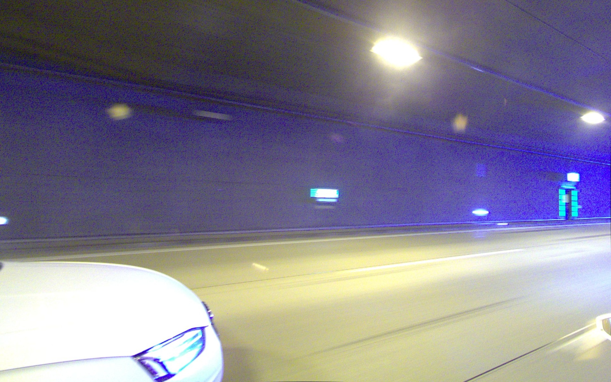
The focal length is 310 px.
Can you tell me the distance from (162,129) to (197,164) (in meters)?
1.37

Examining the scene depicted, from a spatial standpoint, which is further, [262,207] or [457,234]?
[457,234]

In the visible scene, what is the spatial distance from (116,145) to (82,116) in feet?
3.43

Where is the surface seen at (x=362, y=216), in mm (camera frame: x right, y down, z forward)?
(2305, 929, 13195)

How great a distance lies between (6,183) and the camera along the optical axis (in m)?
7.59

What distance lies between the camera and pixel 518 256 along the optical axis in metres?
7.94

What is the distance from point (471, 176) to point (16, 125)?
18515 mm

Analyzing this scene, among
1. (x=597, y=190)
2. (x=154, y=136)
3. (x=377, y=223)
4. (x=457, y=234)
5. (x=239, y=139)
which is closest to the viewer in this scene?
(x=154, y=136)

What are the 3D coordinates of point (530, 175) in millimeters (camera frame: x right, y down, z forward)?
(14220, -1082, 20001)

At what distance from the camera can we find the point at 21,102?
7706 mm

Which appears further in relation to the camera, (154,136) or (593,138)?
(593,138)

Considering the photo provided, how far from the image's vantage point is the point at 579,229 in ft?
47.7

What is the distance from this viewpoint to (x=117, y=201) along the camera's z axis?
8.77 meters

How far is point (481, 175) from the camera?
17.4 meters

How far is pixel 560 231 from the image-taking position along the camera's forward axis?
13.7 meters

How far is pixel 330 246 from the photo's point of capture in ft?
28.3

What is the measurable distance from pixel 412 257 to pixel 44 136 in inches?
377

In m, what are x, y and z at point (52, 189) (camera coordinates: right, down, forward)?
(-6.55, -0.10, 8.05)

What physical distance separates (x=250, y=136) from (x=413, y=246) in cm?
625

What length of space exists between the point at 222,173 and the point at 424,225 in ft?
29.0

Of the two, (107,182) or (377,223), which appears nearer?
(107,182)

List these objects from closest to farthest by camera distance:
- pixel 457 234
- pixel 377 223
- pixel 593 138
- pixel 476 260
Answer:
pixel 476 260 → pixel 457 234 → pixel 377 223 → pixel 593 138

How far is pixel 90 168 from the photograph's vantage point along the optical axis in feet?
27.6
